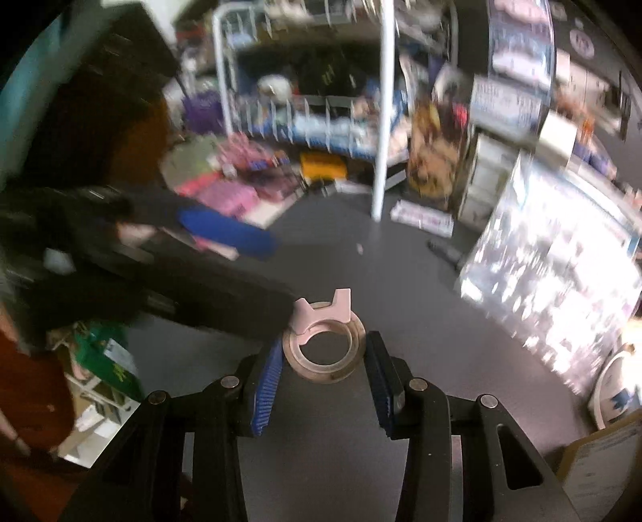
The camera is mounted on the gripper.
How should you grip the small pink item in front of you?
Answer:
Gently, by its outer sides.
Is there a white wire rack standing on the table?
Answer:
Yes, a white wire rack stands toward the back of the table.
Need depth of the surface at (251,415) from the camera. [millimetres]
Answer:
about 65 mm
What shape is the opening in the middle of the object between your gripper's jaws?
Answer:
The opening is round.
